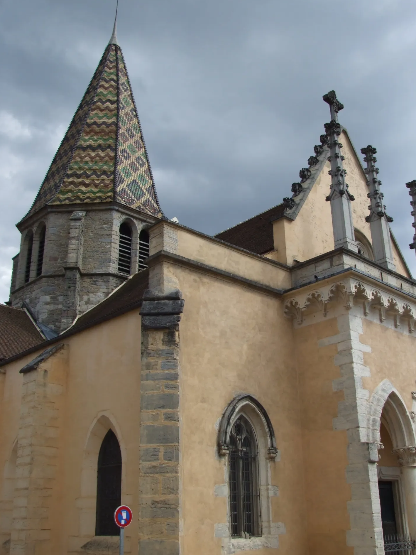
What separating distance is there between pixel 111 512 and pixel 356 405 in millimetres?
5021

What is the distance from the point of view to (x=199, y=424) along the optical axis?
10152mm

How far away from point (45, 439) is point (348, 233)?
7708 millimetres

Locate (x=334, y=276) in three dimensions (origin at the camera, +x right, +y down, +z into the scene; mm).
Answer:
(2549, -24, 11987)

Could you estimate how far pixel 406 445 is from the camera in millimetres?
12174

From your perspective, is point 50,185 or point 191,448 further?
point 50,185

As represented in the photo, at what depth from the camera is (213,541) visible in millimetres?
9734

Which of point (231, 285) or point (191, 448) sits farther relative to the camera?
point (231, 285)

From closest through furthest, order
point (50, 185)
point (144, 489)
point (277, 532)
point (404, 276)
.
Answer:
point (144, 489), point (277, 532), point (404, 276), point (50, 185)

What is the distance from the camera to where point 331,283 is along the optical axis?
1206cm

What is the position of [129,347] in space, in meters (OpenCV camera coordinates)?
(-1.49, 1.32, 11.28)

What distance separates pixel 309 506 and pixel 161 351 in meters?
4.54

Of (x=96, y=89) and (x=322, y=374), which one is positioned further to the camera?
(x=96, y=89)

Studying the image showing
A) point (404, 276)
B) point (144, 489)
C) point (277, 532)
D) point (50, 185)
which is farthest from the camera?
point (50, 185)

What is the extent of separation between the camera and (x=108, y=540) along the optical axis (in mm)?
10705

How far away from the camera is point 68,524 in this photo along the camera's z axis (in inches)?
455

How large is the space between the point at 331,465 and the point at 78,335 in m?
5.88

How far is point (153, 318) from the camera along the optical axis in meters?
10.0

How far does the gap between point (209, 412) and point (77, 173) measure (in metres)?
15.2

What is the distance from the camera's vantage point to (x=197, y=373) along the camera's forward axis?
1047cm

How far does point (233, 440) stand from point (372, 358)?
3.39 metres

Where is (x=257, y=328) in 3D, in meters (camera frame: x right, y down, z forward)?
(1.01, 1.03, 12.02)

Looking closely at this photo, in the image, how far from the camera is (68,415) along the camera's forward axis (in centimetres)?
1253
